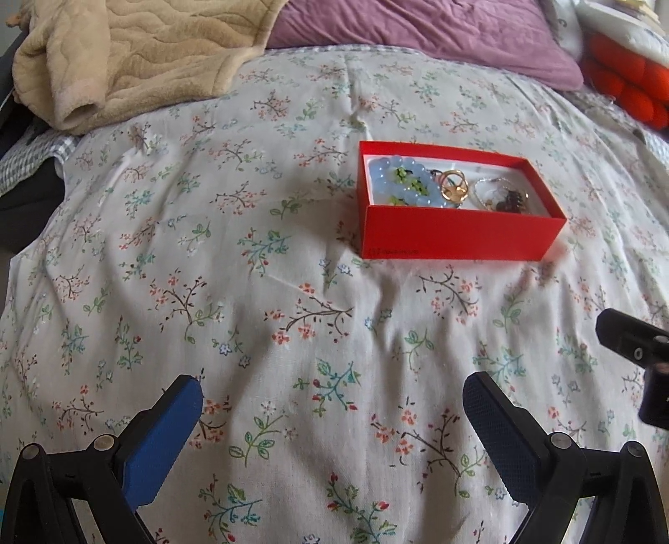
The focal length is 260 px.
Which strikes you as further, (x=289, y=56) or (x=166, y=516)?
(x=289, y=56)

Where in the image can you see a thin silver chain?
(485, 188)

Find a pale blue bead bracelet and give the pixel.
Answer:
(391, 184)

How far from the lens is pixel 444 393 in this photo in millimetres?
184

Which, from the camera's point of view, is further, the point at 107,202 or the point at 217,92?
the point at 217,92

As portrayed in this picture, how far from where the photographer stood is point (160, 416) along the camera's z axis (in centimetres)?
7.5

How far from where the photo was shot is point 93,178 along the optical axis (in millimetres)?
400

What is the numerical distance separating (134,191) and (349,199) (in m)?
0.291

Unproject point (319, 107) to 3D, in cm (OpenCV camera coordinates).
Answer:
(-2.2, -24.3, 38.0)

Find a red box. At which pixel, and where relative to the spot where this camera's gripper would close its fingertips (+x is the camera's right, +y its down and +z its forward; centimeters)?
(460, 238), offset (9.9, -6.8, 9.5)

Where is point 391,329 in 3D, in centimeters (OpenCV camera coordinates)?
(4.0, 3.5, 21.1)

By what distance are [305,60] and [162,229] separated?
374 mm

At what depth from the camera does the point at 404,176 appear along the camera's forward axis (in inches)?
9.68

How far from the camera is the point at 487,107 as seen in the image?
37.9cm

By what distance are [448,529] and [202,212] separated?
33.0cm

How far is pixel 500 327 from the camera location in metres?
0.211

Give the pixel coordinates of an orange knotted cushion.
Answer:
(627, 84)

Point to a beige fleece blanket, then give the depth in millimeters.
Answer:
(138, 55), 412 millimeters

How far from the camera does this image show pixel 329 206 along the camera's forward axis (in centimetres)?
27.4

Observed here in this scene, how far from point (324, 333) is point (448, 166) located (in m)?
0.193

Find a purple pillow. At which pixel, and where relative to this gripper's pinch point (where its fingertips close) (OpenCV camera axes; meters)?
[422, 29], offset (0.194, -0.585, 0.350)

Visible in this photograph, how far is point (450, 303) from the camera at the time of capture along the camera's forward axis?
0.723 feet

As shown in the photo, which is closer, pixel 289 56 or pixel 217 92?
pixel 217 92
